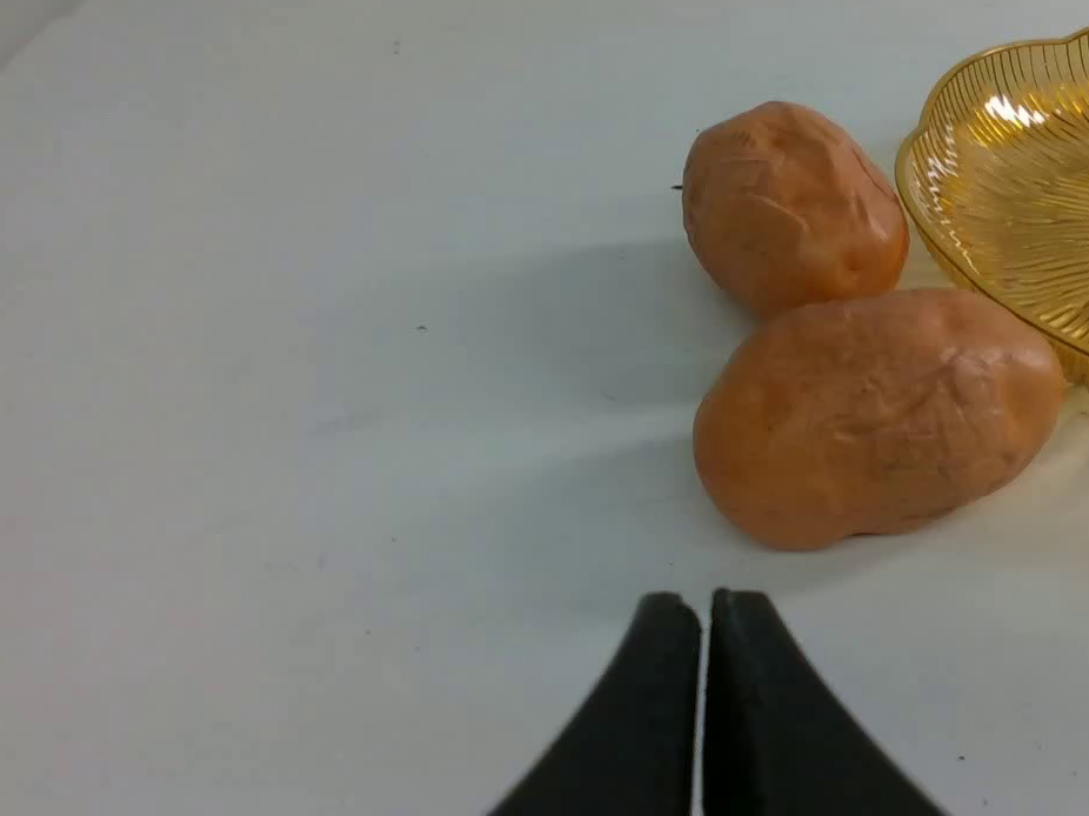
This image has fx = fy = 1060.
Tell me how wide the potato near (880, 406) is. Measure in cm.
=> 6.1
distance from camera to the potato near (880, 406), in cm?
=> 25.6
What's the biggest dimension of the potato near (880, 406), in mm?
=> 96
